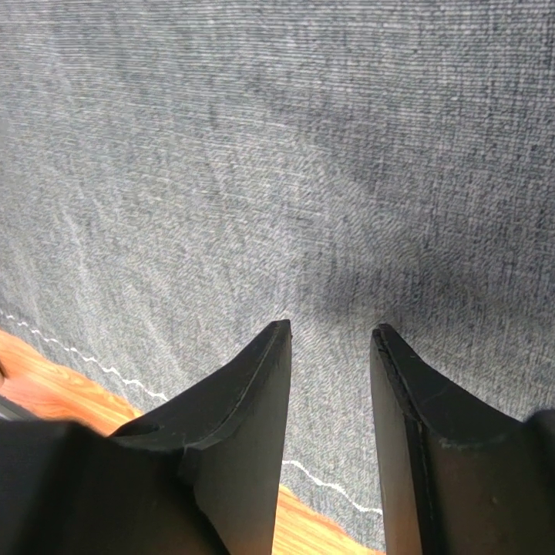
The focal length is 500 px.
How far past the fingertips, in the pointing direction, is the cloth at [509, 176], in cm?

0.6 centimetres

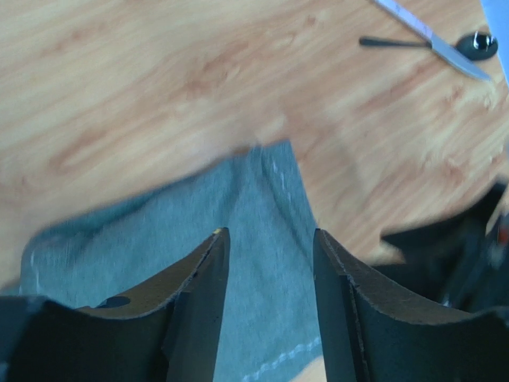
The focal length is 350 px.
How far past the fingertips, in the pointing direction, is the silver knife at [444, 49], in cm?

34.1 centimetres

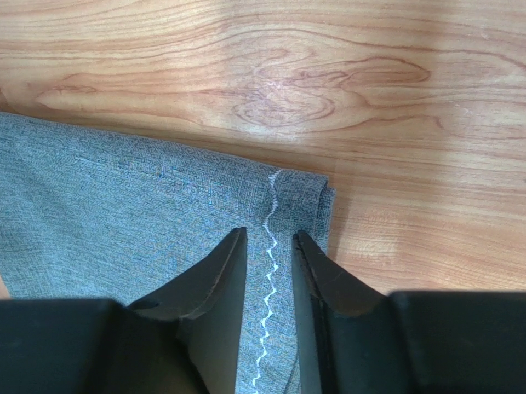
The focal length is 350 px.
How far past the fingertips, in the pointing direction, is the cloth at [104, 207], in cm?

4.9 centimetres

